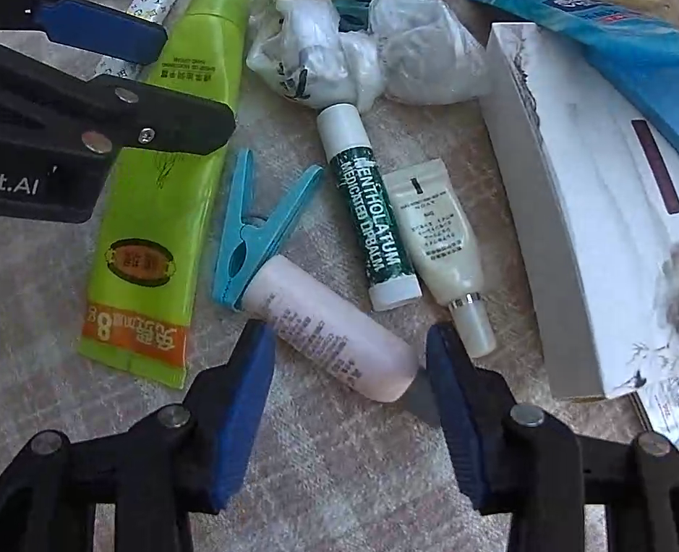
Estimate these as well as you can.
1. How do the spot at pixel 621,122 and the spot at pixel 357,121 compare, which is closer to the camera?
Should be the spot at pixel 621,122.
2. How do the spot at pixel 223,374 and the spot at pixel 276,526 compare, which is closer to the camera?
Should be the spot at pixel 223,374.
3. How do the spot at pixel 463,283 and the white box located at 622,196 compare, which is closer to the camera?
Should be the white box located at 622,196.
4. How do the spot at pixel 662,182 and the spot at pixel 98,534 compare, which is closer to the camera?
Should be the spot at pixel 662,182.
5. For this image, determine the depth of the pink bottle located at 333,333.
Around 12.4 centimeters.
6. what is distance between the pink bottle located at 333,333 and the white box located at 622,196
About 8.9 centimeters.
